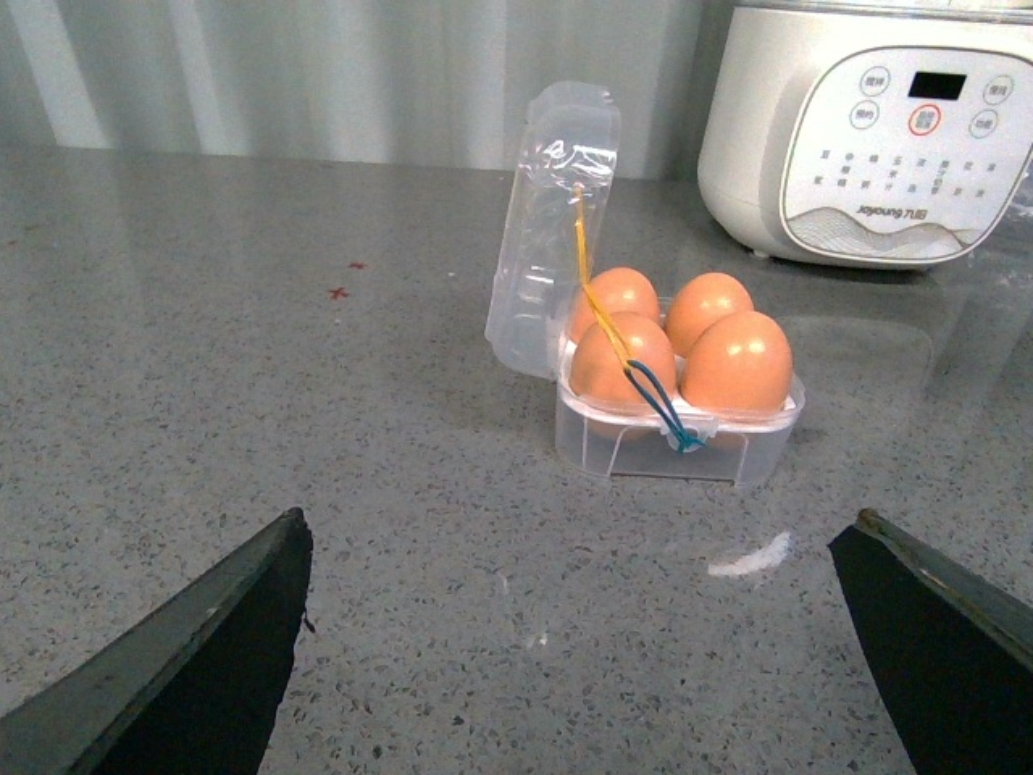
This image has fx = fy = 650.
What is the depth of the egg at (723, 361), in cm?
24.9
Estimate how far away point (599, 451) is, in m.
0.257
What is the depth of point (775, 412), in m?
0.250
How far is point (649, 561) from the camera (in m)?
0.228
